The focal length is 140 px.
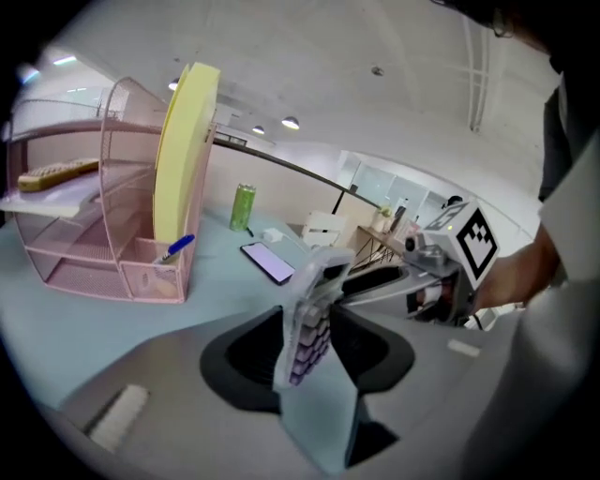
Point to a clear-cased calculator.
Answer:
(314, 314)

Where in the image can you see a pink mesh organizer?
(88, 239)

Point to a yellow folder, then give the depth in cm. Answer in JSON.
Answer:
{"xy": [185, 155], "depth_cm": 13.8}

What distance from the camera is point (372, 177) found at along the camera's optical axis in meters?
4.394

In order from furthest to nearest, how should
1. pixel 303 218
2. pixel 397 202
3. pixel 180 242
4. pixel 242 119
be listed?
1. pixel 242 119
2. pixel 397 202
3. pixel 303 218
4. pixel 180 242

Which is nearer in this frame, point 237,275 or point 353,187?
point 237,275

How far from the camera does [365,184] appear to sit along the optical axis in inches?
180.53

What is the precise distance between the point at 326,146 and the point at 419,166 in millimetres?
2763

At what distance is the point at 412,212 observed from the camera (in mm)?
3676

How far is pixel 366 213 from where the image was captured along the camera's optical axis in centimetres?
143.7

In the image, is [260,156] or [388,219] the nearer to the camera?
[260,156]

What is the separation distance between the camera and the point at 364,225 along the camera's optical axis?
1.556m

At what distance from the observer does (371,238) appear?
151.2 cm

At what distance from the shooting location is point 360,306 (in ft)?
0.363

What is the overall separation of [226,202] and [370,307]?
0.657 metres

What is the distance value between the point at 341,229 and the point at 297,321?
0.930 metres

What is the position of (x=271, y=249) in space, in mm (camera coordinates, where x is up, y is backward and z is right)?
(-39, -418, -89)

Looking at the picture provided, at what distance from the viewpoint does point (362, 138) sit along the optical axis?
3030mm

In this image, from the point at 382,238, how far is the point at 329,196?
2.786 feet

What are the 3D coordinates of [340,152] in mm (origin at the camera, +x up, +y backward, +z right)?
(2462, -3658, 1160)
